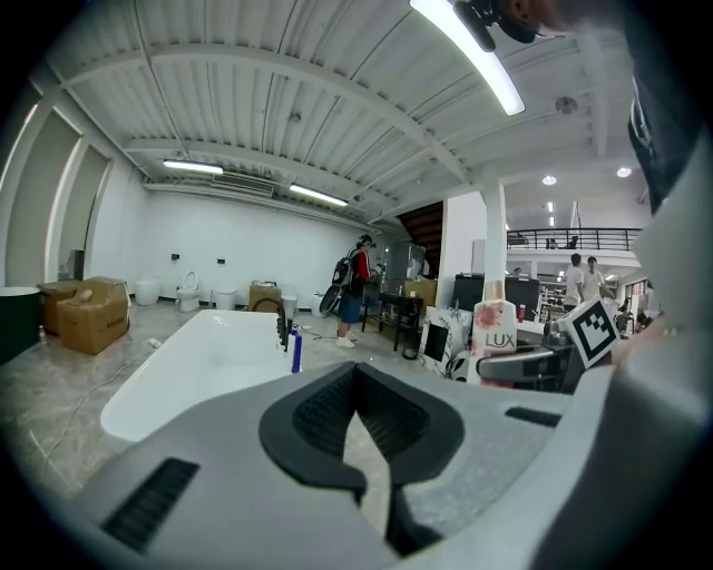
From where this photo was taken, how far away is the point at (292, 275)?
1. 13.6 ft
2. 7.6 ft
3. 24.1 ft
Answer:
1
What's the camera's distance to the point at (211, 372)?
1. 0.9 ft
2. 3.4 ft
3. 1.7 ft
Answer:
2
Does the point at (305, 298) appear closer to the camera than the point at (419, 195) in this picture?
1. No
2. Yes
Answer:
1
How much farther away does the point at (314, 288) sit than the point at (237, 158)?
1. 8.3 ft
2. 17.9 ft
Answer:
1
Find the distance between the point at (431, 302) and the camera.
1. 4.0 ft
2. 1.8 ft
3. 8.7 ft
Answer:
3
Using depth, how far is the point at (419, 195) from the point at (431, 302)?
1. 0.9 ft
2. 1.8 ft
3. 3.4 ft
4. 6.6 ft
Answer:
4
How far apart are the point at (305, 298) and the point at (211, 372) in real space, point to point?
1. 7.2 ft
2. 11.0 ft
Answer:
2
